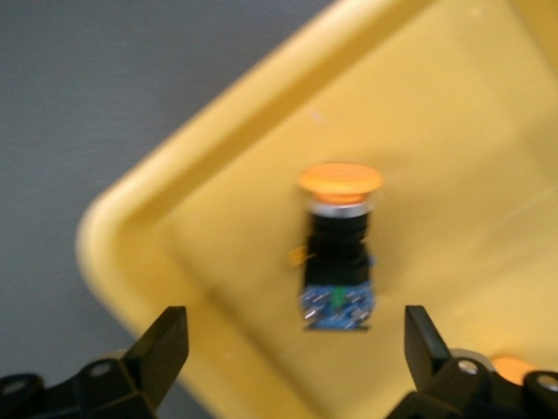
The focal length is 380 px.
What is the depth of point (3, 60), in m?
0.186
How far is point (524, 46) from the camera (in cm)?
18.0
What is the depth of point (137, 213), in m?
0.184
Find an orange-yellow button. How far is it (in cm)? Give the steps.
Position in the image: (335, 183)
Edge pixels: (299, 183), (381, 183)
Span in pixels = 381 − 299 = 82 px
Physical span ≈ 3.6 cm
Distance from the camera = focal length × physical span ÷ span in pixels = 380 × 3.6 ÷ 82 = 16.7 cm
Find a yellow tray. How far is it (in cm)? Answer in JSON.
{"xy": [462, 73], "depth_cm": 18.3}
